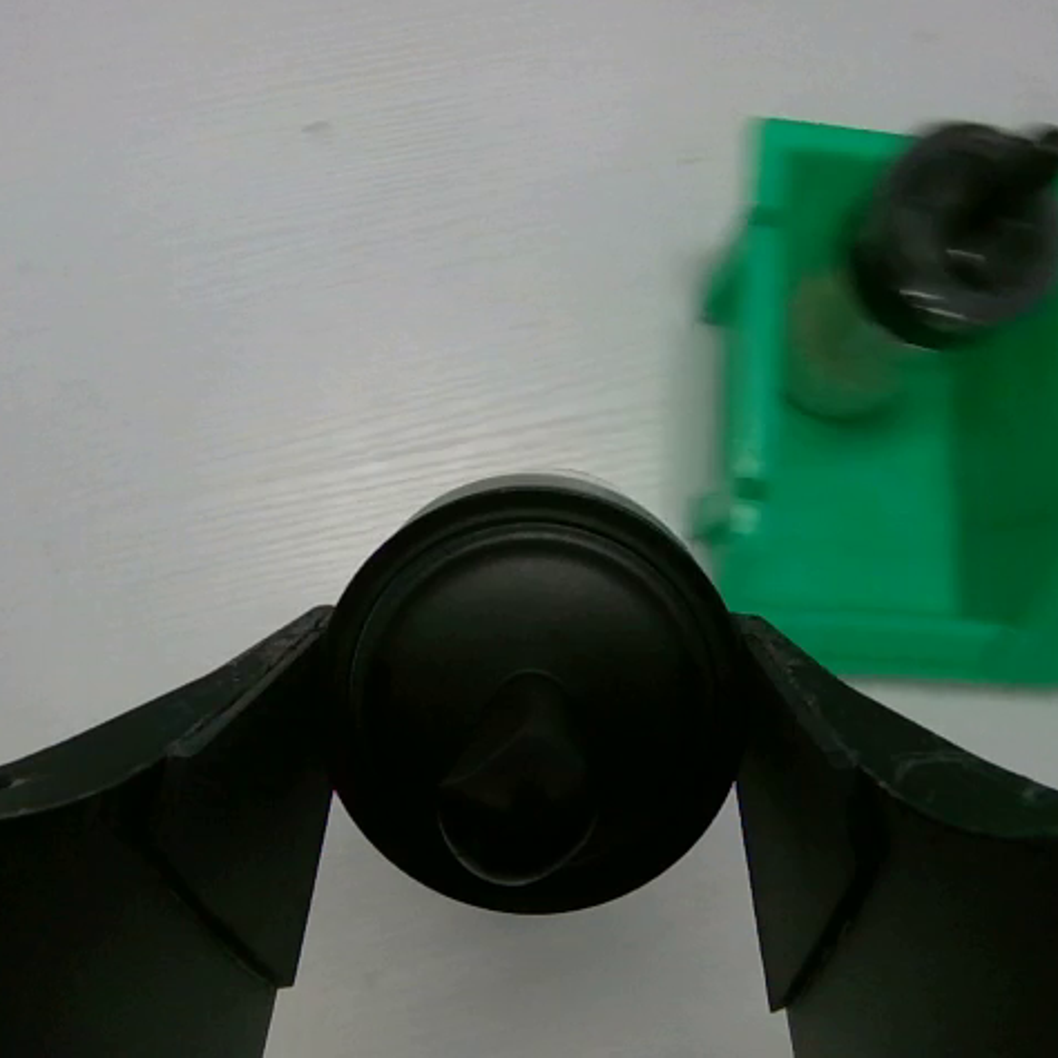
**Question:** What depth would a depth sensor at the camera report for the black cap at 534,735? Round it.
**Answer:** 4 in

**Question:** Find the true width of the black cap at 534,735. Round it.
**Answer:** 2 in

